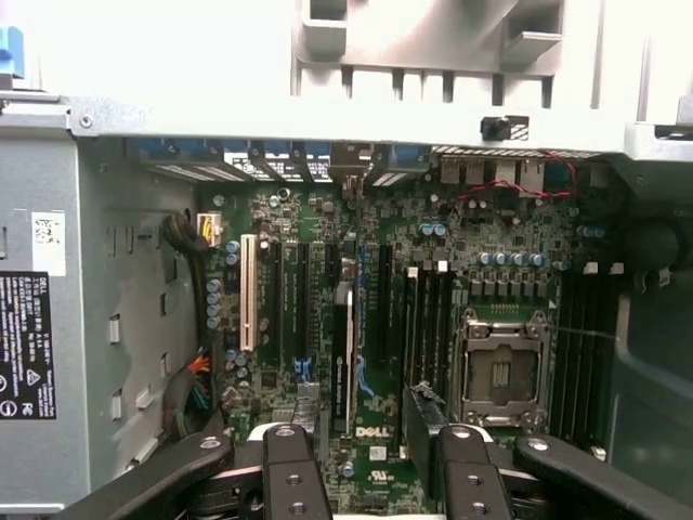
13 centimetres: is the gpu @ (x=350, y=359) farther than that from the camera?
yes
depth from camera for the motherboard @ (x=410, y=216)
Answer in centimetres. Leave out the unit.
32.4
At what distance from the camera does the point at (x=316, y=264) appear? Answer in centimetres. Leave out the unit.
32.5
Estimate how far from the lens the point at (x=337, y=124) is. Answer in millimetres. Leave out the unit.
169
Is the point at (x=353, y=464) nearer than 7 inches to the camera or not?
no
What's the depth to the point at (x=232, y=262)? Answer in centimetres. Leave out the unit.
31.6
